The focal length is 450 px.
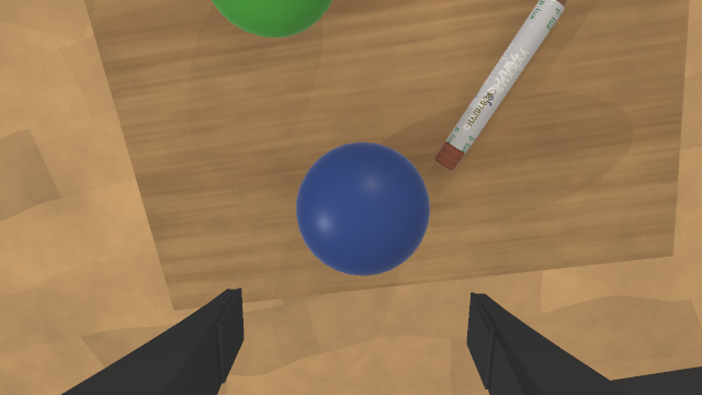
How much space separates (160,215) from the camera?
11.36 inches

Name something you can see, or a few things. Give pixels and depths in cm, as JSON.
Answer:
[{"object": "marker", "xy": [500, 81], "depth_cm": 24.2}, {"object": "ball", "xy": [362, 209], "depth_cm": 20.7}]

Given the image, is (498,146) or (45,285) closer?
(498,146)

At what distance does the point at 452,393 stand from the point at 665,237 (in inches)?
6.84

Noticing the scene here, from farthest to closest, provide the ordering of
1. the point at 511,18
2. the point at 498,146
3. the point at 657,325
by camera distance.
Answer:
1. the point at 657,325
2. the point at 498,146
3. the point at 511,18

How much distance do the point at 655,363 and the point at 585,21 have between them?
0.233 m

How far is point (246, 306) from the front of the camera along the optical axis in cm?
30.6

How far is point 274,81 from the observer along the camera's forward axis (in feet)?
0.856

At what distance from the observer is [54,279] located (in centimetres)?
30.6

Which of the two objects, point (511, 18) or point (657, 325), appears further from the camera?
point (657, 325)

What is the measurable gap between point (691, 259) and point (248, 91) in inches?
11.60

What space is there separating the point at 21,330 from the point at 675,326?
45.2 centimetres

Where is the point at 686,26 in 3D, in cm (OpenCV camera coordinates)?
(18.3, -9.3, 24.3)

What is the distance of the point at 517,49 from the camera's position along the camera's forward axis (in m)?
0.238

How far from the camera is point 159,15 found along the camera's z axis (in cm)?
25.3

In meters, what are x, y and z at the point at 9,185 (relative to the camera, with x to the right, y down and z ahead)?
(-0.221, -0.007, 0.287)

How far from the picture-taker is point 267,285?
0.300 meters

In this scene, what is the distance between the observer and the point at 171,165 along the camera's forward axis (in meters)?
0.278
